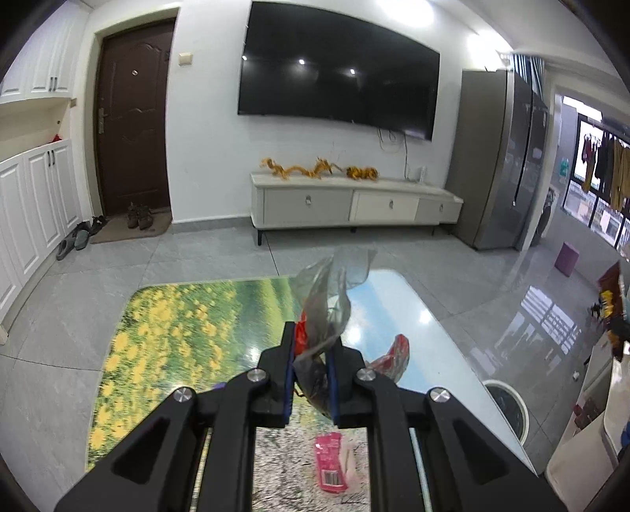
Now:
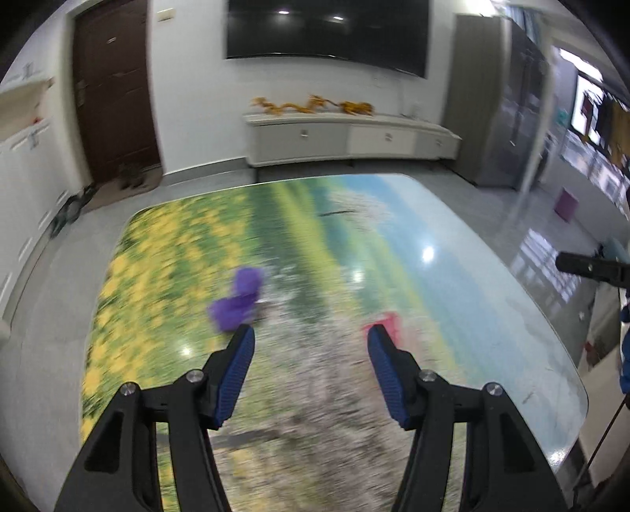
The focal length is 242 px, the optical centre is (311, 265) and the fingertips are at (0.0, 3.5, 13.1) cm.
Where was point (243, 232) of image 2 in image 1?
[229, 336]
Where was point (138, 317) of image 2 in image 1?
[137, 398]
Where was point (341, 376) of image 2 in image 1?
[290, 472]
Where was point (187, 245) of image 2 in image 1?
[180, 339]
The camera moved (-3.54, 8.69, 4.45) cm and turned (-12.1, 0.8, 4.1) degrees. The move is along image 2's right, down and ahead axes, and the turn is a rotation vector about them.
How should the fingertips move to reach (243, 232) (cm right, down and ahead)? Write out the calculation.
In image 1: (229, 336)
Lens distortion: too large to triangulate
Depth ≈ 31.9 cm
Right of the camera ≈ -9.4 cm
Down from the camera ≈ -4.5 cm
From the fingertips = (right, down, depth) − fingertips = (-9.4, -4.5, 31.9) − (0.0, 3.5, 13.1) = (-9.4, -8.0, 18.8) cm
Is that point where the fingertips would close? no
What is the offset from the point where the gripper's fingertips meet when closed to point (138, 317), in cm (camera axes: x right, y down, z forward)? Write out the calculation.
In image 1: (137, 398)
Lens distortion: too large to triangulate
Depth ≈ 21.3 cm
Right of the camera ≈ -19.1 cm
Down from the camera ≈ 5.7 cm
From the fingertips = (right, down, depth) − fingertips = (-19.1, 5.7, 21.3) − (0.0, 3.5, 13.1) = (-19.1, 2.2, 8.2) cm
Is that point where the fingertips would close? no
